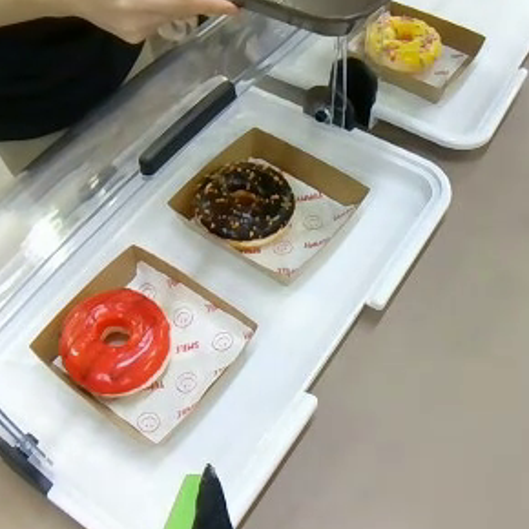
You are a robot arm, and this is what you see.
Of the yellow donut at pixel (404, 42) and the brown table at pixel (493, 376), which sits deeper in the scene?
yellow donut
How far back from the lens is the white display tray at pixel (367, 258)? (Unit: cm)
59.9
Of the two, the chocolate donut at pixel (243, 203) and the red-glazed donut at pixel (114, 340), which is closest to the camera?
red-glazed donut
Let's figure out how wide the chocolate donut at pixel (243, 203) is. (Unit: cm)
9.6
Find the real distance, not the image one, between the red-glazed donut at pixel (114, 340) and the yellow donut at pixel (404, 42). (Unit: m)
0.494
